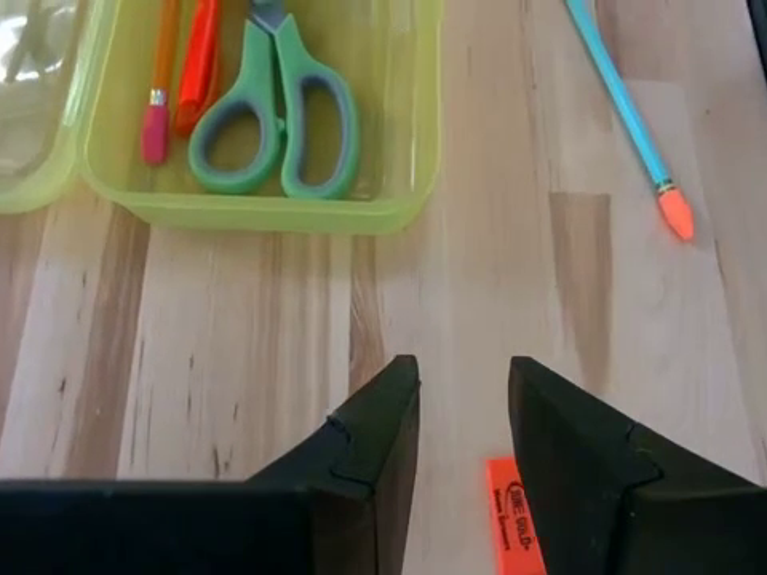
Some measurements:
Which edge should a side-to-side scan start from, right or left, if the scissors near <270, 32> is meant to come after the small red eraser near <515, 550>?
Right
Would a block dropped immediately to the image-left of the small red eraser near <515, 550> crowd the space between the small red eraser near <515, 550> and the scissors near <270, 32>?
Yes
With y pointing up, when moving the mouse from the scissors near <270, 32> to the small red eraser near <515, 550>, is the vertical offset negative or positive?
Negative
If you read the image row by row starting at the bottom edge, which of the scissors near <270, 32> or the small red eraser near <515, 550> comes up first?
The small red eraser
